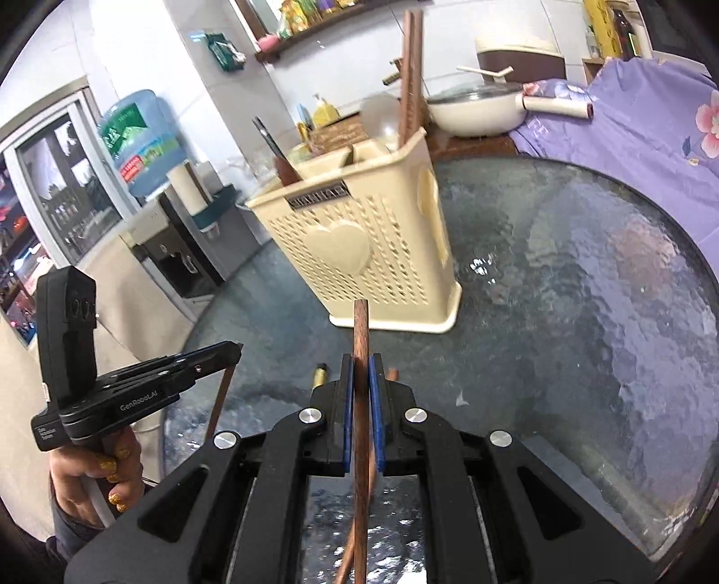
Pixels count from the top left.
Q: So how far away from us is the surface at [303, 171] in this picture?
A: 24.6 cm
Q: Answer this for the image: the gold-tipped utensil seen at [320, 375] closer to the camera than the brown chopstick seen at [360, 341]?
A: no
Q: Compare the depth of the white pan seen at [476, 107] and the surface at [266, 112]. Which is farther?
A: the surface at [266, 112]
